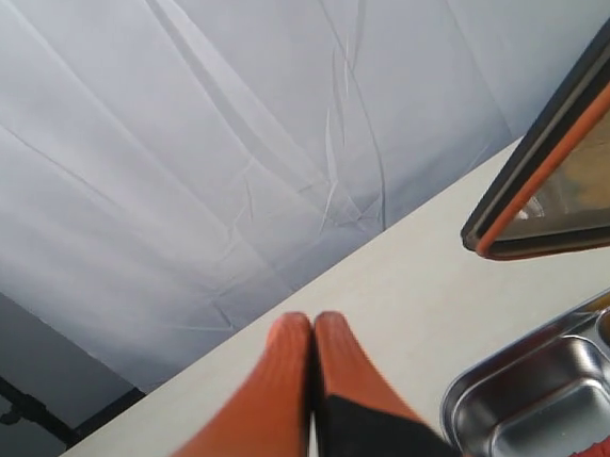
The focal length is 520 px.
The distance from the camera to the white cloth backdrop @ (233, 120) is 674 mm.
The distance from the camera to the surface at (143, 247) is 741 mm.
The distance from the camera to the surface at (130, 413) is 754 mm.
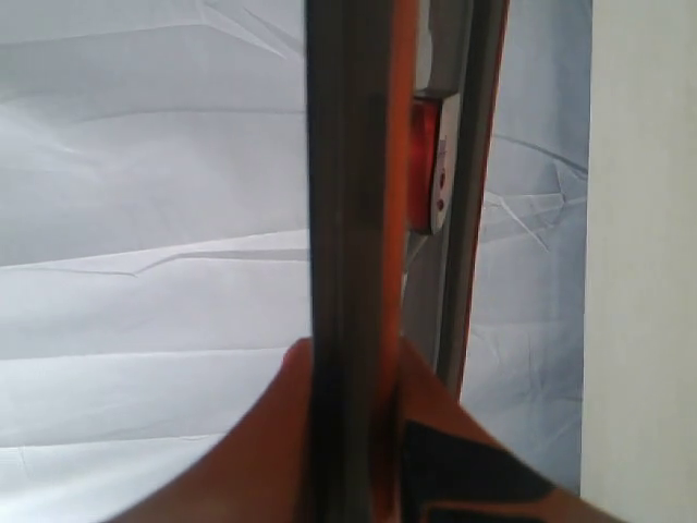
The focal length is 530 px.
The distance from the camera to the surface at (378, 390) is 83 mm.
The distance from the camera to the surface at (302, 49) is 599 mm.
The distance from the camera to the surface at (215, 257) is 645 mm.
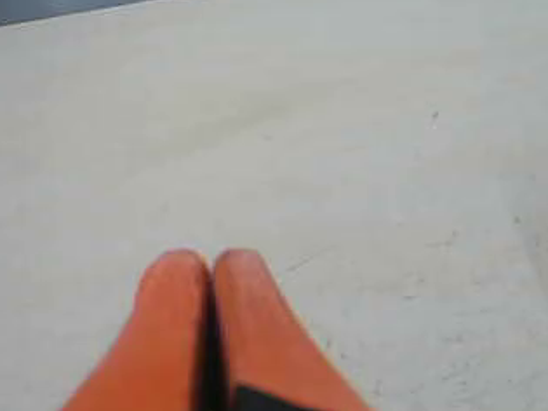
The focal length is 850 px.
The distance from the camera to the surface at (388, 241) is 423 mm.
The distance from the camera to the surface at (301, 286) is 408 mm.
The distance from the camera to the surface at (399, 310) is 388 mm.
